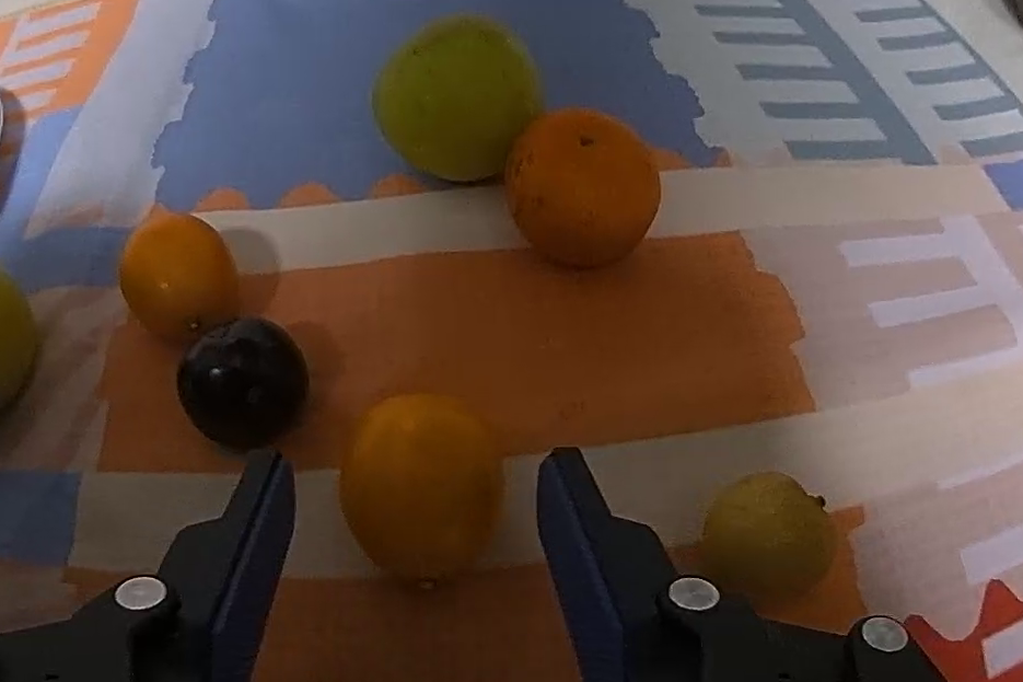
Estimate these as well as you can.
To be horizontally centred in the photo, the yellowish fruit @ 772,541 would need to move left.
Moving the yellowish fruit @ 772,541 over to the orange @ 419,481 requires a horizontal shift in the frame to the left.
